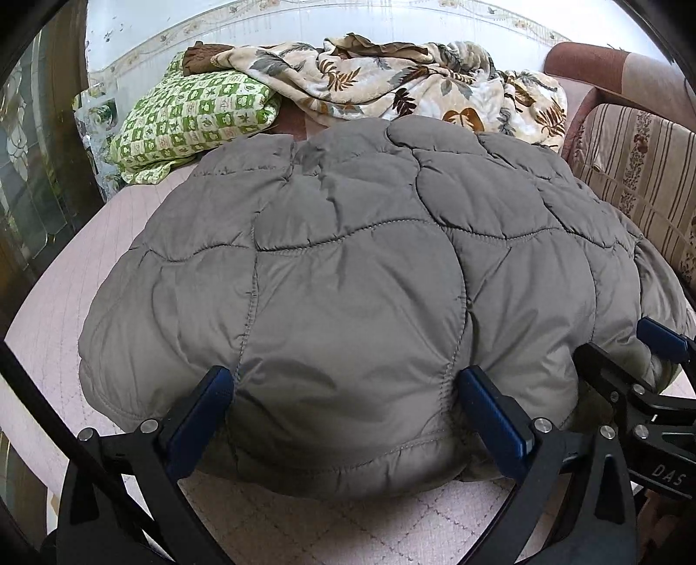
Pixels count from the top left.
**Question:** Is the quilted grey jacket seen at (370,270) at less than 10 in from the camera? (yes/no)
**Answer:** Yes

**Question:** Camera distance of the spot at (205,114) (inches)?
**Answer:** About 17.6 in from the camera.

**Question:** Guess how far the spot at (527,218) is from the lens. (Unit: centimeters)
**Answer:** It's roughly 12.0 cm from the lens.

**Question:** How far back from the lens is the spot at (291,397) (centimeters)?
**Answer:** Around 9.0 cm.

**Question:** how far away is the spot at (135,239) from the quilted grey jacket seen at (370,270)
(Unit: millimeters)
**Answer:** Roughly 197 mm in a straight line.

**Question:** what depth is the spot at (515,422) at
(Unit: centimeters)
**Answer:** The depth is 6.2 cm.

